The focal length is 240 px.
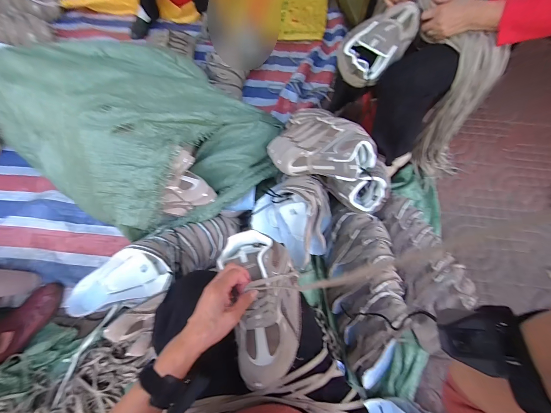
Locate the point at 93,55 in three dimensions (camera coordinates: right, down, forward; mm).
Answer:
(-573, -474, 748)

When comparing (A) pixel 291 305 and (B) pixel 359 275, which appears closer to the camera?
(A) pixel 291 305

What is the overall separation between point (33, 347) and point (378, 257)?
1058 millimetres

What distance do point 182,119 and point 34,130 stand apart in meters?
0.47

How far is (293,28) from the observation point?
122.3 centimetres

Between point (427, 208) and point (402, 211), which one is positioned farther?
point (427, 208)

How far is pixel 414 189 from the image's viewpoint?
922 mm

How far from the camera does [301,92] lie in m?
1.12

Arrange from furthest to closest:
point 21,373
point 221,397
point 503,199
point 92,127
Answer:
point 503,199 > point 21,373 > point 92,127 > point 221,397

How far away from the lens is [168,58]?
31.11 inches

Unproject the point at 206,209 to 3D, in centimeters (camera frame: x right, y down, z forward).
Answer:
(-22.1, 0.9, 76.6)

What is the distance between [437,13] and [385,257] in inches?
25.17

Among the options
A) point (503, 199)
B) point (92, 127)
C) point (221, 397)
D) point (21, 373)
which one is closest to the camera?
point (221, 397)

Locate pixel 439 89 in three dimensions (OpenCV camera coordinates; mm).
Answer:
(441, -314, 639)

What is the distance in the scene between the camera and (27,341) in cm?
71.0

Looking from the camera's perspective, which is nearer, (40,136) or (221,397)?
(221,397)

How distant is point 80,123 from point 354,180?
727 millimetres

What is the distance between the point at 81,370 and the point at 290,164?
0.82m

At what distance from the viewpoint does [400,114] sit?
663 mm

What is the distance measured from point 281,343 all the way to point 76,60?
3.215 feet

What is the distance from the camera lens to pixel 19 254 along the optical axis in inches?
32.83

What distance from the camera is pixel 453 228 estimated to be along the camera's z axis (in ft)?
2.96

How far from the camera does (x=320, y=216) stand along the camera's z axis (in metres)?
0.70
